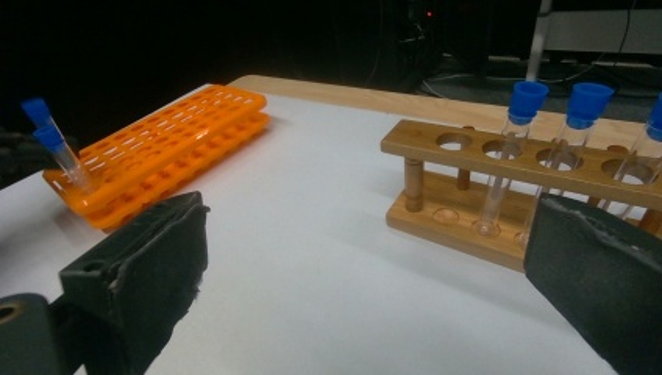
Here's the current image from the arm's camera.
1. Horizontally, relative to the orange rack at column 141, row 163, is the blue-capped tube at column 530, row 91 left or right in the picture?
right
2. In the picture, would the orange rack at column 141, row 163 be moved right or left to get to the blue cap at column 592, row 94?
right
3. Does the orange rack at column 141, row 163 have to move farther from or closer to the camera to get to the blue-capped tube at column 530, row 91?
closer
